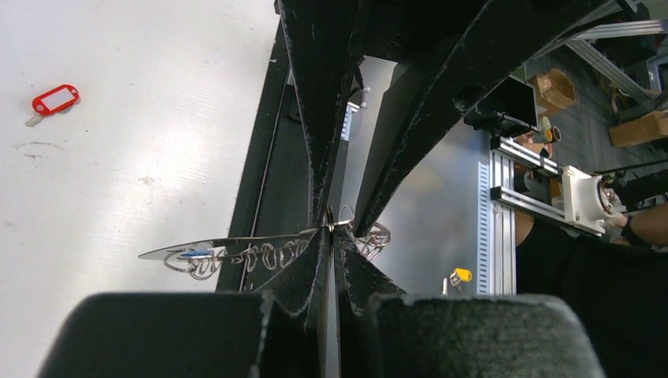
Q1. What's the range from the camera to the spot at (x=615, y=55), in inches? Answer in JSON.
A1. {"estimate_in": 107.1}

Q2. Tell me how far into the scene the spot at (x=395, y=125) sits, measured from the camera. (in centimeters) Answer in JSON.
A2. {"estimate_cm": 11.7}

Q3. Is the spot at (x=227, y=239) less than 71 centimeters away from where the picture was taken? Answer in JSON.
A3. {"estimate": true}

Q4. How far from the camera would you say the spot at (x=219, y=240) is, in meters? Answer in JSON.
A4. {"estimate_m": 0.462}

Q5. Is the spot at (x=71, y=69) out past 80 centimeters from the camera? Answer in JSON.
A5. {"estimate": false}

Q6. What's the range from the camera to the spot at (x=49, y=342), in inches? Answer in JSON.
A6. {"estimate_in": 14.1}

